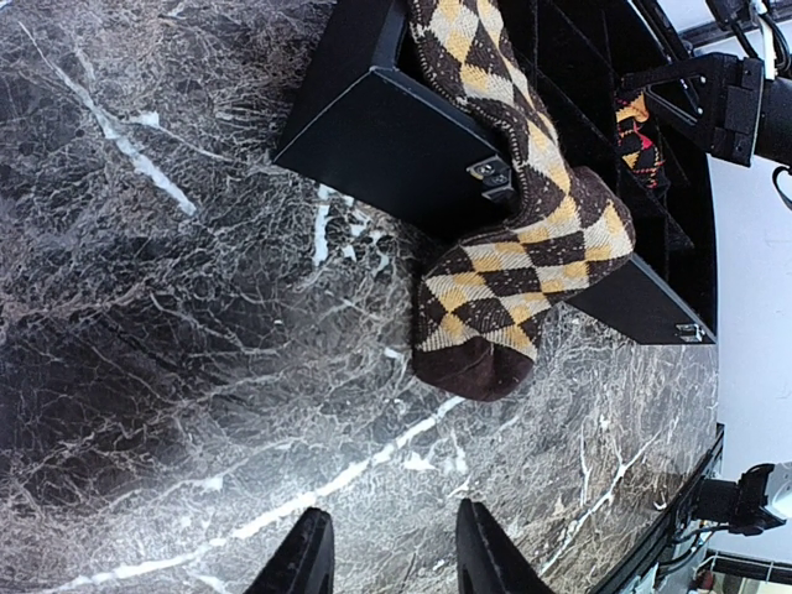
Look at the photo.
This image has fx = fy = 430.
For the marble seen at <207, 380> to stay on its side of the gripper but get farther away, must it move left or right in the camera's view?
left
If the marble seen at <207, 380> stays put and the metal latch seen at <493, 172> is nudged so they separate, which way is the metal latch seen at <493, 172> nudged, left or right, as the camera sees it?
right
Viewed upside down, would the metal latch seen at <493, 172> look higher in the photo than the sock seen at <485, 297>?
no
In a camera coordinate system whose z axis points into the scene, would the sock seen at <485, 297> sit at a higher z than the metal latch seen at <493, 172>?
yes
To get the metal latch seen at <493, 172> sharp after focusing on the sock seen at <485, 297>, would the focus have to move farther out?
no
